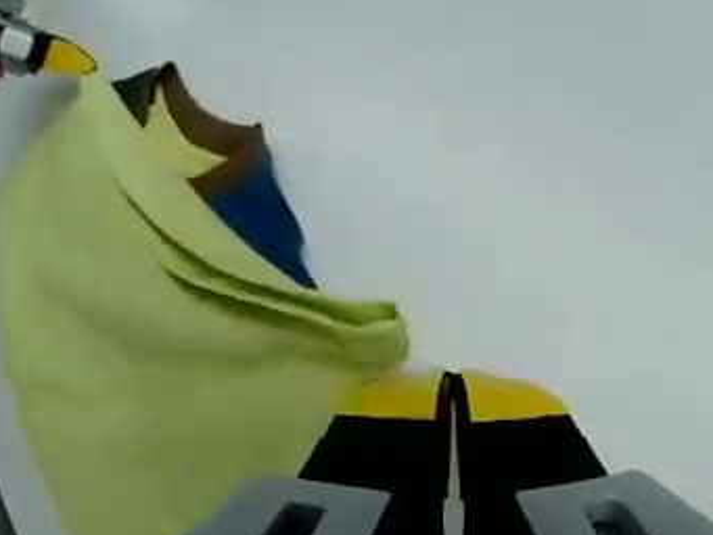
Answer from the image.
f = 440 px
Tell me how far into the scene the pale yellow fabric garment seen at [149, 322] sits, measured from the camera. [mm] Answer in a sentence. It's roughly 175 mm from the lens.
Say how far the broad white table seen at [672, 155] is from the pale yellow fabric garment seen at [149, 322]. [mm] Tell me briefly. Straight line: 217 mm.
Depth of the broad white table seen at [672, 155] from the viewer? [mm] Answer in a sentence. Its depth is about 127 mm.
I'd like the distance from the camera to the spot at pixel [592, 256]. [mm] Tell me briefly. Close to 130 mm.
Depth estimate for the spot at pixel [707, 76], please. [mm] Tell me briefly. About 127 mm.
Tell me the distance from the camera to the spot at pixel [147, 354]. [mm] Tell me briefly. Roughly 173 mm from the viewpoint.
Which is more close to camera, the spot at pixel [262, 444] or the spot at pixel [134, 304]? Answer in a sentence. The nearer one is the spot at pixel [262, 444].
